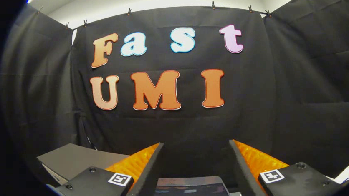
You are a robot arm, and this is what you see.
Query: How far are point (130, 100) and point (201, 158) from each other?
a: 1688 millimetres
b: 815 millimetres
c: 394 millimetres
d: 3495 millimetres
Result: b
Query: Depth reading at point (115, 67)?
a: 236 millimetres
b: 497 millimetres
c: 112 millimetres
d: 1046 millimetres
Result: d
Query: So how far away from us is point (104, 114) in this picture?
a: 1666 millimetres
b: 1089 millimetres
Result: b
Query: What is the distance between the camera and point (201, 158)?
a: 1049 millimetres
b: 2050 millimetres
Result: a
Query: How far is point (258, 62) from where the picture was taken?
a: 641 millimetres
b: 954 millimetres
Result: b
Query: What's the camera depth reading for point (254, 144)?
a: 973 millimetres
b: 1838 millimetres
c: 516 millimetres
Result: a
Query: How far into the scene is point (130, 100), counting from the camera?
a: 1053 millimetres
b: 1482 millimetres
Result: a
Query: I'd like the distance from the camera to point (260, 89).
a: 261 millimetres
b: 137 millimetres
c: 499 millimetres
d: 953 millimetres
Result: d
